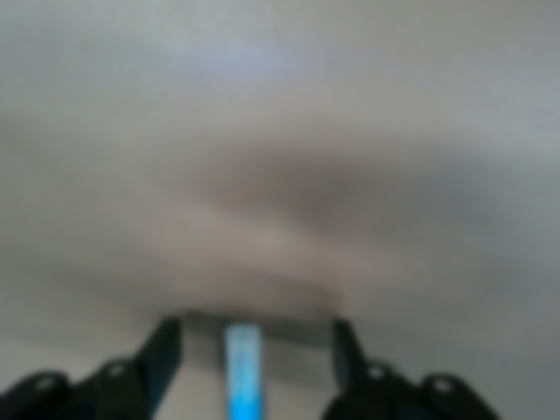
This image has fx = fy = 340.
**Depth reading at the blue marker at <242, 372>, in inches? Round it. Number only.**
6

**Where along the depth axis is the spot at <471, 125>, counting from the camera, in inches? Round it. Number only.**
5

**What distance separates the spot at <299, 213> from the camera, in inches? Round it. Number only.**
5

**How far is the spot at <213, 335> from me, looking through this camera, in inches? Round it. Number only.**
6

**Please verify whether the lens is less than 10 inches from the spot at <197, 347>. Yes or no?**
Yes.

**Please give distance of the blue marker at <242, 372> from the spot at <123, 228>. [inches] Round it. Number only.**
3

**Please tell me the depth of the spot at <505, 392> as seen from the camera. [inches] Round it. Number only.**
6

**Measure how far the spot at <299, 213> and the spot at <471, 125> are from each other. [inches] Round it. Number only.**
3

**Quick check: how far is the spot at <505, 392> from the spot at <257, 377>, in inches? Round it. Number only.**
5

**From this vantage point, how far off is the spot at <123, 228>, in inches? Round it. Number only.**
6

